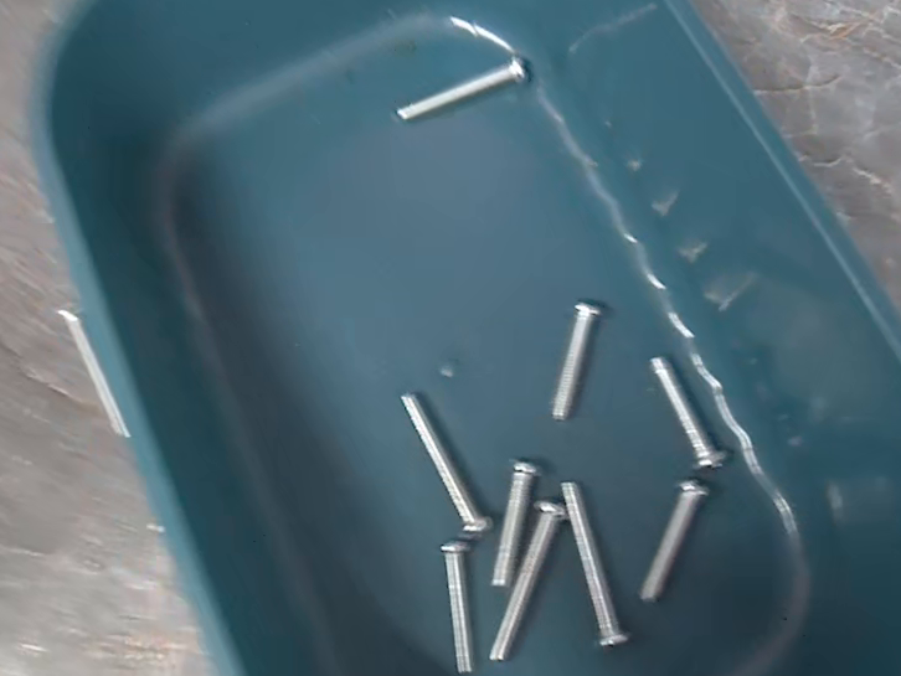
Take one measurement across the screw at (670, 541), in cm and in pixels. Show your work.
Real size: about 3.5 cm
Edges: (644, 600), (697, 481)
Size in the image = sqrt((697 - 644)^2 + (600 - 481)^2) = 130 px
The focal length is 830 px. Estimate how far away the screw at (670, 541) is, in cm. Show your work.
Distance from the camera = focal length * real size / size in the image = 830 * 3.5 / 130 = 22.3 cm
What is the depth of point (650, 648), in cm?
22.9
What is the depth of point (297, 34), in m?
0.276
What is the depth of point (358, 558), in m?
0.240
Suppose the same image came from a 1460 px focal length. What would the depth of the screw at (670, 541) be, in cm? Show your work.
Distance from the camera = focal length * real size / size in the image = 1460 * 3.5 / 130 = 39.3 cm
